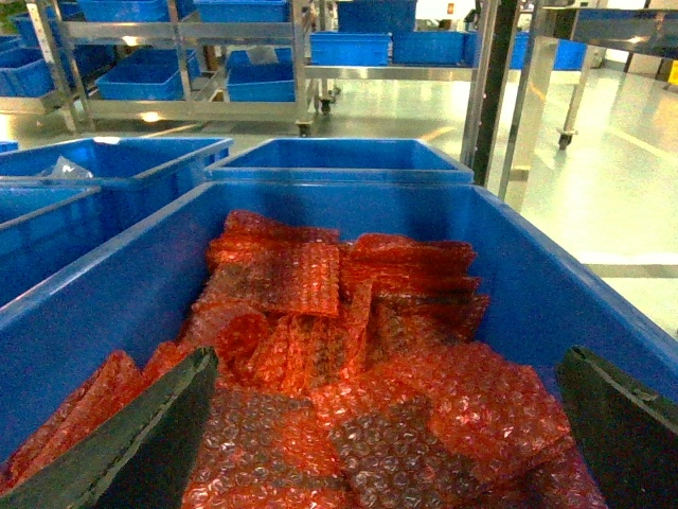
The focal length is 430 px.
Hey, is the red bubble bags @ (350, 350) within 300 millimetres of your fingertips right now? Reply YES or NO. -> YES
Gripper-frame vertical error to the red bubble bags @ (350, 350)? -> 160 millimetres down
